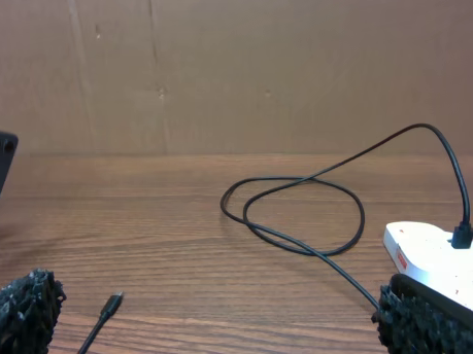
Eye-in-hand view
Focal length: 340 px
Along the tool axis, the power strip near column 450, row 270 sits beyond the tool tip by 0.14 meters.
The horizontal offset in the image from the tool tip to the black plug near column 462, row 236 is 0.20 meters right.
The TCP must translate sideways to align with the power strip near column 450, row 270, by 0.18 meters right.
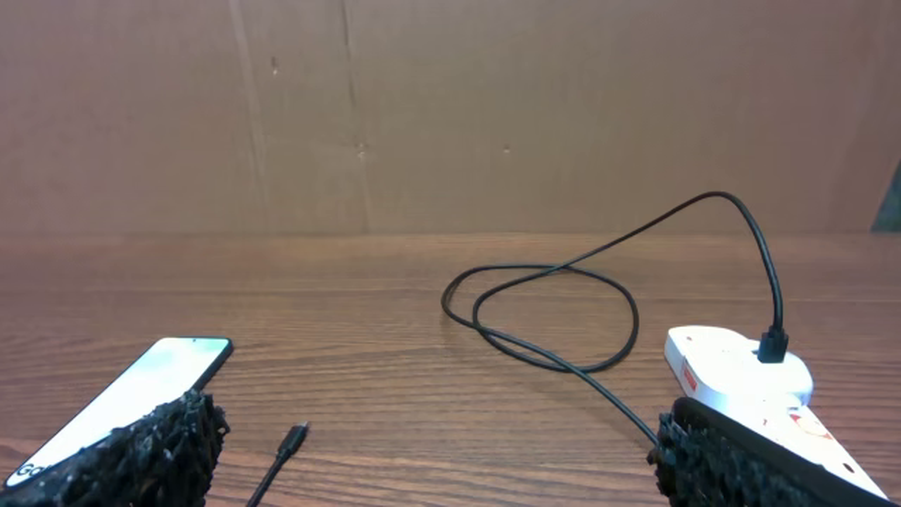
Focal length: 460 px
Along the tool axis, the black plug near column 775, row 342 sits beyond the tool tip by 0.17 meters.
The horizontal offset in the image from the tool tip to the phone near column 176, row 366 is 0.23 meters left.
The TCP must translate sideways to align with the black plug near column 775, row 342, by 0.21 meters right.
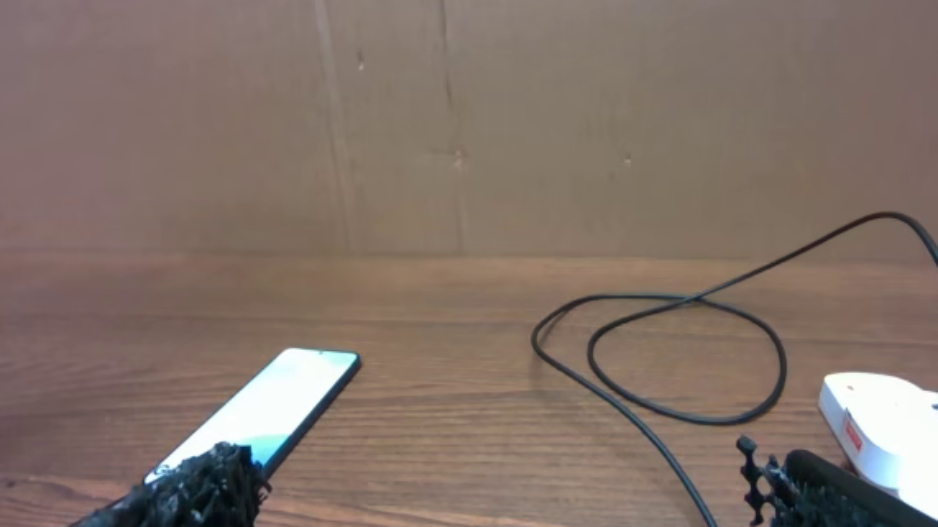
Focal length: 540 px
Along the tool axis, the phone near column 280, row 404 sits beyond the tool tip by 0.25 meters.
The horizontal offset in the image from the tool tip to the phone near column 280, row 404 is 0.18 meters left.
